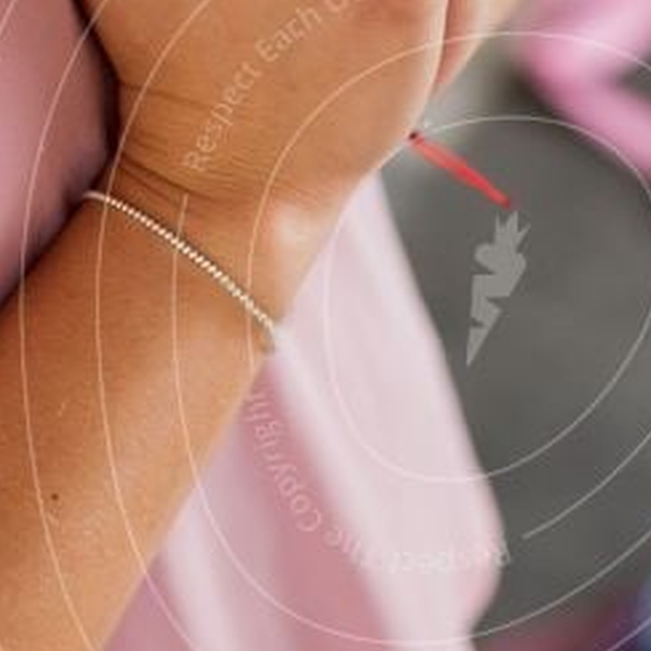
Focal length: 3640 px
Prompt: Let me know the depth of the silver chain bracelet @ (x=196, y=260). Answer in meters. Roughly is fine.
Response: 0.83 meters

